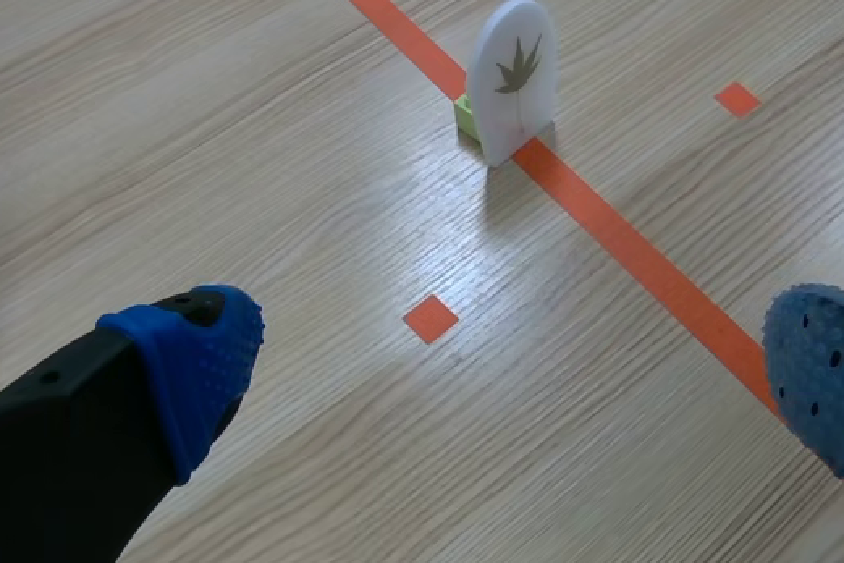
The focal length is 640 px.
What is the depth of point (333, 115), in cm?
37.2
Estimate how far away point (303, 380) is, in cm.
30.2
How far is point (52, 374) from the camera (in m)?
0.074
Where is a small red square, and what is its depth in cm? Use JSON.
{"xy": [430, 319], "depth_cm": 31.2}
